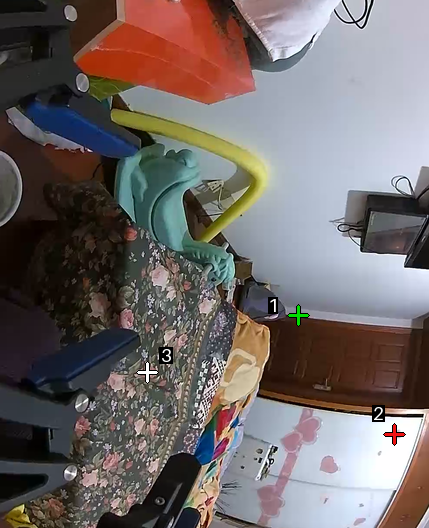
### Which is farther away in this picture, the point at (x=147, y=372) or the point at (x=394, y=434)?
the point at (x=394, y=434)

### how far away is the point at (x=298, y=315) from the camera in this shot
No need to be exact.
3.11m

